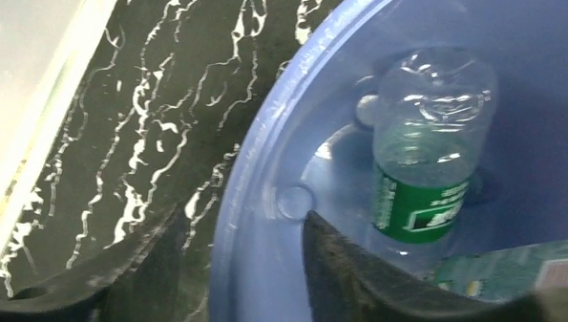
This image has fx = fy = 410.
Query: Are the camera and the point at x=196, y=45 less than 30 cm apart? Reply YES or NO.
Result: NO
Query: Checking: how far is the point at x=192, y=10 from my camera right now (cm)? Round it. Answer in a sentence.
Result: The camera is 38 cm from the point at x=192, y=10.
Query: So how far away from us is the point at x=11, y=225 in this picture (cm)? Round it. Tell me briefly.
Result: About 38 cm.
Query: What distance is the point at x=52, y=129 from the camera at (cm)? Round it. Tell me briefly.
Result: Looks like 38 cm.
